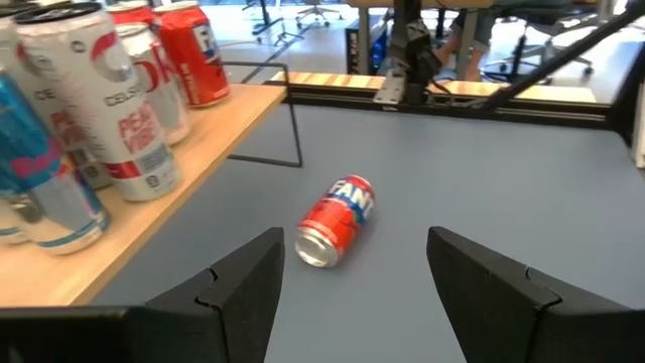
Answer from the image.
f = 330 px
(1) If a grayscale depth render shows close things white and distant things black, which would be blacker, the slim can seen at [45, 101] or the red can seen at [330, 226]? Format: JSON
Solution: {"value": "the red can"}
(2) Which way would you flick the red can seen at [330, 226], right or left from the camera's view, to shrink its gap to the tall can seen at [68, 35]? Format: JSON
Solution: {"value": "left"}
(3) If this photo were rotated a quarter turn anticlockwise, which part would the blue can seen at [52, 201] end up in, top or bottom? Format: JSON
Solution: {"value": "bottom"}
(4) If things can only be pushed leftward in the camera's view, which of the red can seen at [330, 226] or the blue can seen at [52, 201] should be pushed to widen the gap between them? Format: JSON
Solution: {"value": "the blue can"}
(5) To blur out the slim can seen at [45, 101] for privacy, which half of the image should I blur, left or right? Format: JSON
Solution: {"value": "left"}
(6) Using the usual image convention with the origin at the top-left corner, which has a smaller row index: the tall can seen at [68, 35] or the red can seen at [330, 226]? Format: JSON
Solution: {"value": "the tall can"}
